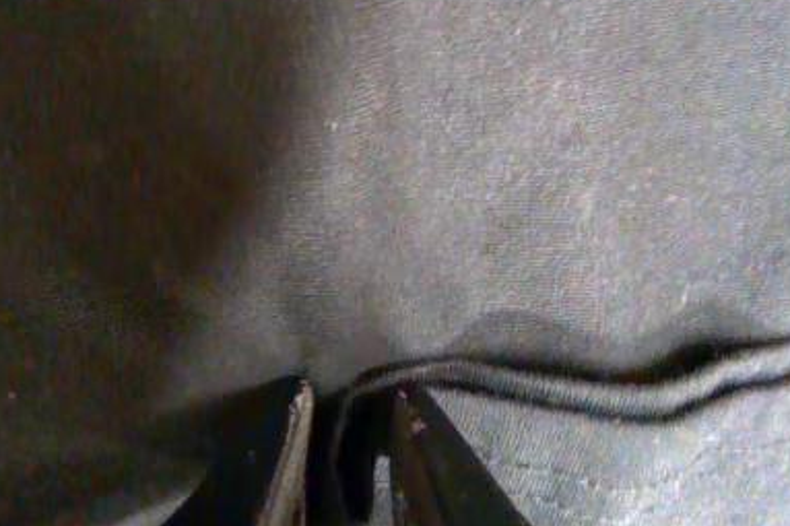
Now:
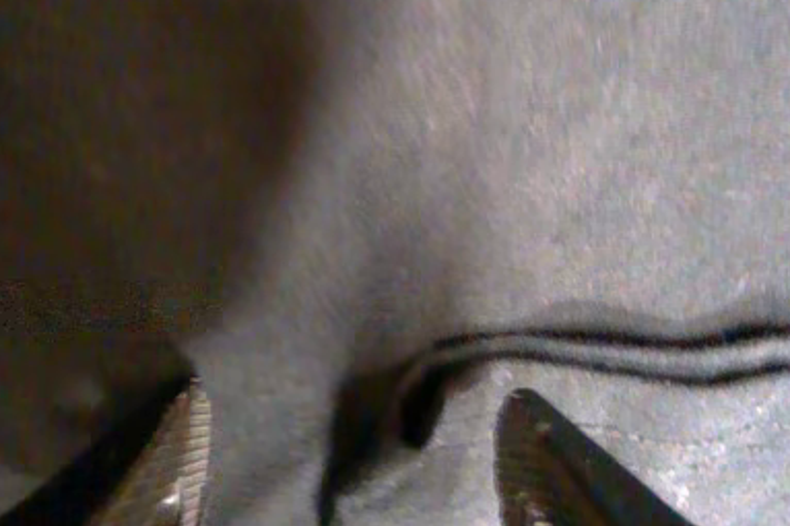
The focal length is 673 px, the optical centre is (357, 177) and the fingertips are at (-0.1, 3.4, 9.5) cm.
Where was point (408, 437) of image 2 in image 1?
[349, 502]
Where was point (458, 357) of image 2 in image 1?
[384, 386]
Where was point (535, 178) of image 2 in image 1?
[457, 184]
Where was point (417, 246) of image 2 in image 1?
[330, 265]
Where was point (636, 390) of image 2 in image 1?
[583, 429]
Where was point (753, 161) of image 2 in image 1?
[689, 163]
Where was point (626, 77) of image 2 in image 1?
[550, 70]
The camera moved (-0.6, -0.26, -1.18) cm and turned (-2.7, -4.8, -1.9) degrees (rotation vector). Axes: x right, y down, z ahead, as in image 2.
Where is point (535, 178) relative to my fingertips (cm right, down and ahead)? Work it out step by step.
Same point in image 1: (457, 184)
Lens distortion: small
Without the rotation = (457, 184) rotated by (2.7, 4.8, 1.9) degrees = (516, 156)
Shift in y = 156 − 178 = -22 px
Pixels from centre = 156 − 177 = -21 px
Depth = (focal length × move down − pixels from centre × move ahead) / shift = (673 × (-0.26) − (-21) × (-1.18)) / (-22) = (-174.98 − 24.78) / (-22) = -199.76 / (-22) = 9.1 cm
Right of the camera = (x − centre x) × depth / focal length = (535 − 357) × 9.1 / 673 = 2.4 cm
Down from the camera = (y − centre y) × depth / focal length = (178 − 177) × 9.1 / 673 = 0.0 cm
Offset = (right, down, depth) − fingertips = (2.4, 0.0, 9.1) − (-0.1, 3.4, 9.5) = (2.5, -3.4, -0.4) cm
Between the fingers? no
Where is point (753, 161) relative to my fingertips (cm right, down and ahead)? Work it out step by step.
Same point in image 1: (689, 163)
Lens distortion: small
Without the rotation = (689, 163) rotated by (2.7, 4.8, 1.9) degrees = (764, 142)
Shift in y = 142 − 161 = -19 px
Pixels from centre = 142 − 177 = -35 px
Depth = (focal length × move down − pixels from centre × move ahead) / shift = (673 × (-0.26) − (-35) × (-1.18)) / (-19) = (-174.98 − 41.3) / (-19) = -216.28 / (-19) = 11.4 cm
Right of the camera = (x − centre x) × depth / focal length = (753 − 357) × 11.4 / 673 = 6.7 cm
Down from the camera = (y − centre y) × depth / focal length = (161 − 177) × 11.4 / 673 = -0.3 cm
Offset = (right, down, depth) − fingertips = (6.7, -0.3, 11.4) − (-0.1, 3.4, 9.5) = (6.8, -3.7, 1.9) cm
Between the fingers? no
